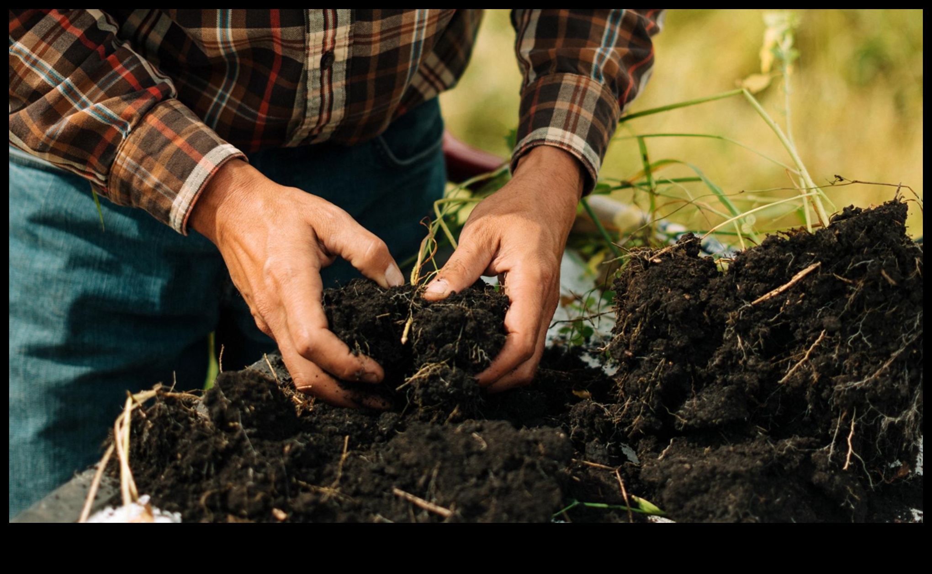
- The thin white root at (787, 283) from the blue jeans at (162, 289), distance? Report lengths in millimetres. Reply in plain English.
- Somewhere around 609 millimeters.
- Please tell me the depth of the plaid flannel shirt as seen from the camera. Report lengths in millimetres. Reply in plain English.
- That's 776 millimeters.
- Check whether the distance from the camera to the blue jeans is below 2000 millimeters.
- Yep
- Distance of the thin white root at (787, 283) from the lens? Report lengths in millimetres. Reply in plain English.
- Estimated at 605 millimeters.
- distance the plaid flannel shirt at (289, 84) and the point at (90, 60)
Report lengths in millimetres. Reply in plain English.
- Close to 165 millimeters.
